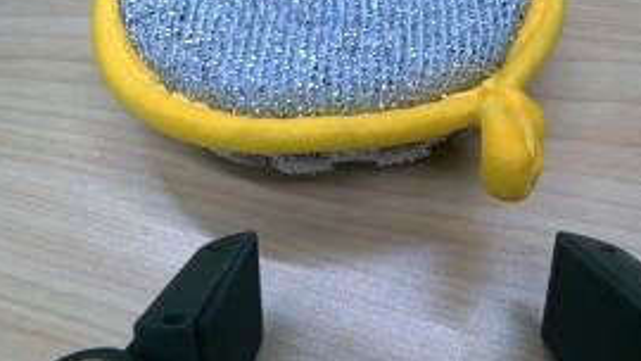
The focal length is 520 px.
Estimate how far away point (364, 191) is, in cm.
12.7
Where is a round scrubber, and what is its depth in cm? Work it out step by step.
Position in the image: (305, 67)
Endpoints: (108, 83), (528, 83)
Span in the image = 528 - 108 = 420 px
True span ≈ 9.2 cm
Depth = focal length × true span / span in the image = 520 × 9.2 / 420 = 11.4 cm
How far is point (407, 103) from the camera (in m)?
0.104
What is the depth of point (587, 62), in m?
0.147
